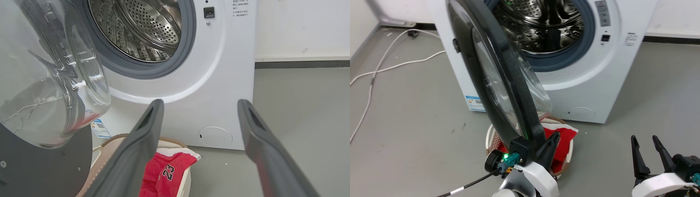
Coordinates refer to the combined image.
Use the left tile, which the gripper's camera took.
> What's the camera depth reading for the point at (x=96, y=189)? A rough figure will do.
66 mm
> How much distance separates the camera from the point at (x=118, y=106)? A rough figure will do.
644 mm
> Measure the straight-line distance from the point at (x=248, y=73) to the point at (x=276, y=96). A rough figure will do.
509 mm
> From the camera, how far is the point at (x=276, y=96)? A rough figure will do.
833 mm
